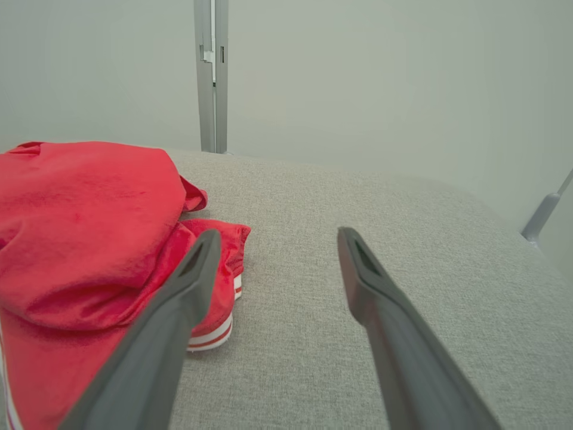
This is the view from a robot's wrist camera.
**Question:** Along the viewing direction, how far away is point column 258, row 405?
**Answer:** Depth: 17.8 cm.

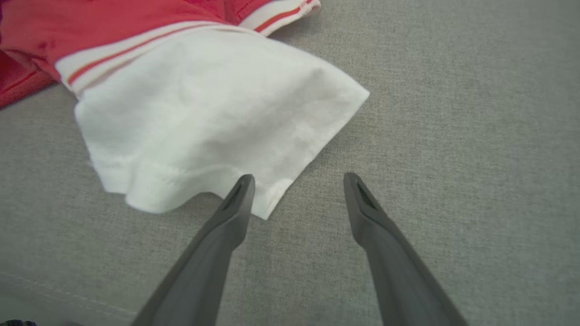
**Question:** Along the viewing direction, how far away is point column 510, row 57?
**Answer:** Depth: 15.3 cm.

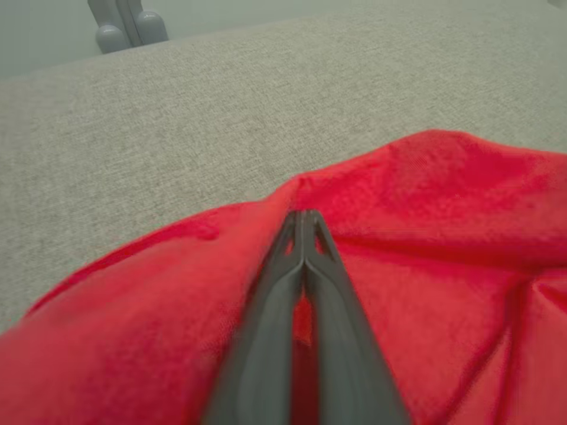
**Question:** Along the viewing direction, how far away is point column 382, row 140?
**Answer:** Depth: 15.5 cm.

